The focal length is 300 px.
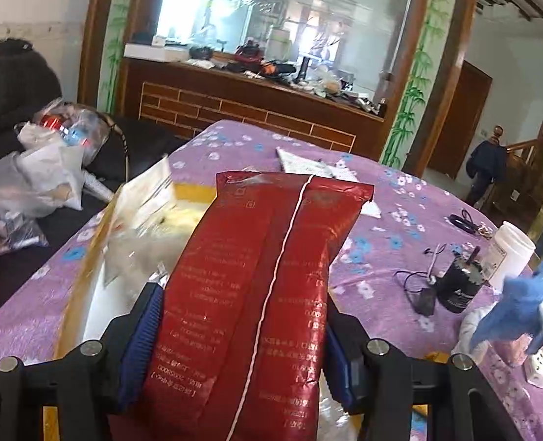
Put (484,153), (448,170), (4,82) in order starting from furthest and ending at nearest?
1. (448,170)
2. (484,153)
3. (4,82)

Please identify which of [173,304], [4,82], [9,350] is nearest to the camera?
[173,304]

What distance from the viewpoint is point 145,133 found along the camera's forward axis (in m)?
1.123

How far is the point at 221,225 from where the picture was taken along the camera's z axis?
11.7 cm

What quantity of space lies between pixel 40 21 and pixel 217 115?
1046mm

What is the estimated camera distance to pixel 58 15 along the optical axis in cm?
97.4

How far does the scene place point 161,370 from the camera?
0.080m

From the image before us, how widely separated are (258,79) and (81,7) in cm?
114.4

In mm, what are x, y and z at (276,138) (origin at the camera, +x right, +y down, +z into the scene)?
(14, -194, 701)

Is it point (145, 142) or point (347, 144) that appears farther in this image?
point (347, 144)

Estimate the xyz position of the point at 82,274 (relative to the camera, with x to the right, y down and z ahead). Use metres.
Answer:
(-0.131, 0.040, 0.178)

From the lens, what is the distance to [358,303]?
12.36 inches

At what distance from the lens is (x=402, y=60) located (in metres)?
1.110

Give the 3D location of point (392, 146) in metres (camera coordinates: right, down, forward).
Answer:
(0.632, -0.371, 1.429)

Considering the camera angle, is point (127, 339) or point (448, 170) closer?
point (127, 339)

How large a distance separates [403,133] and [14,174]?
5.293 feet

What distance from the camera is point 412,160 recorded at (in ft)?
4.609

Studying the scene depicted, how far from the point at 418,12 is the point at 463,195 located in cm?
344.1

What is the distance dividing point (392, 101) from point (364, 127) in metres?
0.193

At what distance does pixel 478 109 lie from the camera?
3960mm

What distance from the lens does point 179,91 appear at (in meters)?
1.174

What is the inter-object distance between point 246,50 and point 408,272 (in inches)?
45.98

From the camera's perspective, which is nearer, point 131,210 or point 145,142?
point 131,210
